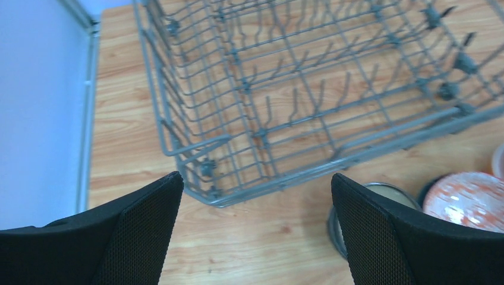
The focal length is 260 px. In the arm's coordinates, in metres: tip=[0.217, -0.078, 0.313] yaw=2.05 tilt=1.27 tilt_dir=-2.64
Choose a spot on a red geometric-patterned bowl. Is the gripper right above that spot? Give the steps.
Red geometric-patterned bowl: at (464, 199)
Going straight down, the gripper lands at: (270, 226)
Error right in the picture ≈ 0.282 m
Error up in the picture ≈ 0.035 m
Picture right, in the arm's axes = (cos(yaw), sin(yaw)) = (cos(2.05), sin(2.05)) = (-0.461, 0.887)
Picture up, in the arm's axes = (-sin(yaw), cos(yaw)) = (-0.887, -0.461)
Move = error right · picture right + error up · picture up = 0.282 · (-0.461, 0.887) + 0.035 · (-0.887, -0.461) = (-0.161, 0.234) m
Goal = tip + move = (0.217, -0.078) + (-0.161, 0.234) = (0.056, 0.156) m
Distance to move = √((-0.161)² + 0.234²) = 0.284 m
Lined up (within 0.02 m)? 0.284 ≥ 0.02, so no
